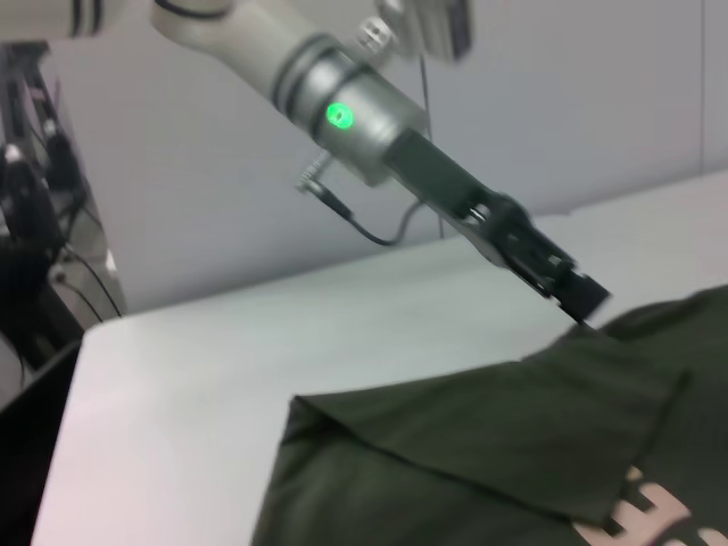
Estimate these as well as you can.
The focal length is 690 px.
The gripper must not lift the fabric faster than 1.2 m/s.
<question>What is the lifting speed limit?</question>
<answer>The lifting speed limit is 1.2 m/s.</answer>
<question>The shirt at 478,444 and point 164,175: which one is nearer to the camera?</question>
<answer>The shirt at 478,444</answer>
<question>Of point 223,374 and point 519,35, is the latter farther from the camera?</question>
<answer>Yes</answer>
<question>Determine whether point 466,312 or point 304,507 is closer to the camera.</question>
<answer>Point 304,507</answer>
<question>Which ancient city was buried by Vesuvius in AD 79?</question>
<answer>Pompeii was buried by the eruption of Vesuvius in AD 79.</answer>
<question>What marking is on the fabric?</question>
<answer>The fabric has a pale, pinkish printed design on it.</answer>
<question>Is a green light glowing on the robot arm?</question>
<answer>Yes, a green light is glowing on the arm.</answer>
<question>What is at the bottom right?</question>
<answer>A dark green cloth</answer>
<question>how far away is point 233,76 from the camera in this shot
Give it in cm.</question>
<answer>75.6 centimetres</answer>
